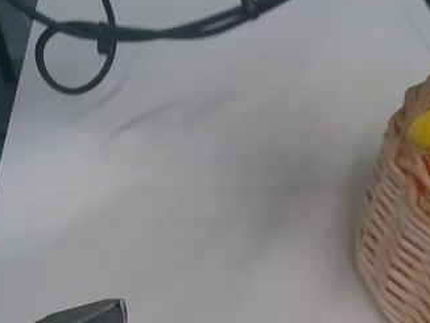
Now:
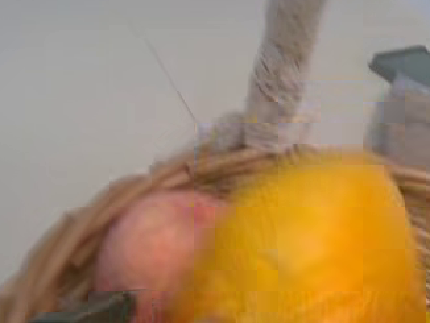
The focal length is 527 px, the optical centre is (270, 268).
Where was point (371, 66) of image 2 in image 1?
out of view
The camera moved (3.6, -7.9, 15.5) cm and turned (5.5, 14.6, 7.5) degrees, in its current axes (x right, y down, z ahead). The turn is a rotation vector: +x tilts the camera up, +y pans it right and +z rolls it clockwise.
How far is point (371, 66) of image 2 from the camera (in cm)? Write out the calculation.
In image 1: out of view, so can't triangulate
Depth by eye ≈ 58.0 cm
